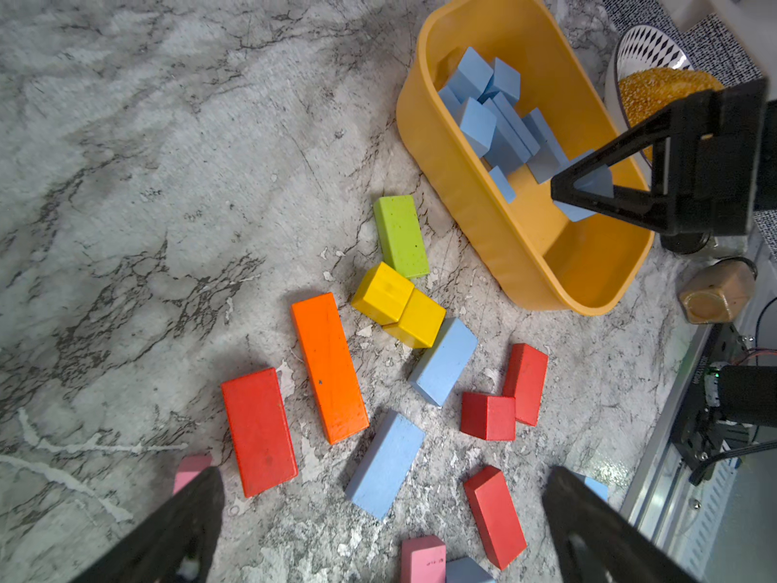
Verify: TCP axis passes within 0.76 inches of the green brick located at column 395, row 211.
Options: Yes | No
No
Verify: TCP axis passes within 1 inch of the yellow cube located at column 418, row 324.
Options: Yes | No
No
Verify: TCP axis passes within 2 inches of the yellow bin located at column 505, row 229.
Options: Yes | No
No
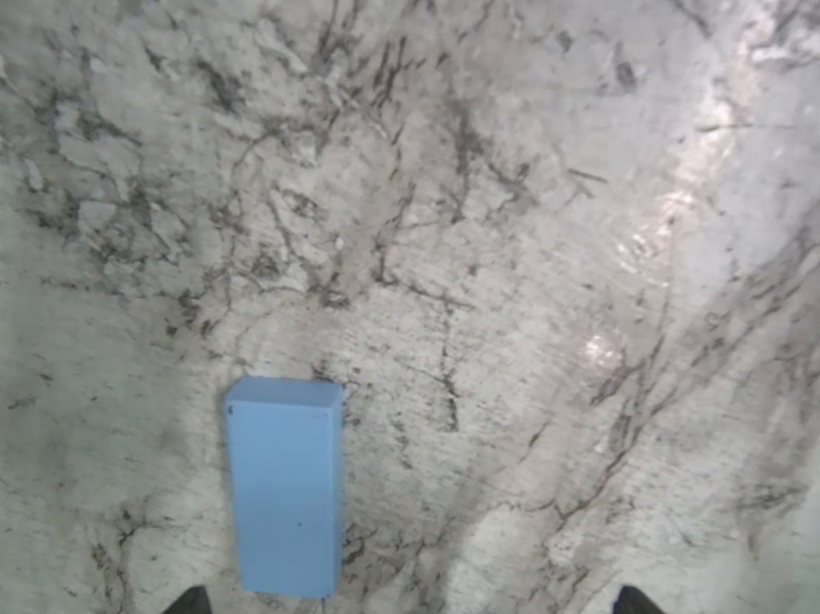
Verify: TCP axis passes within 0.7 inches of the small blue block located at column 286, row 416.
Options: Yes | No
No
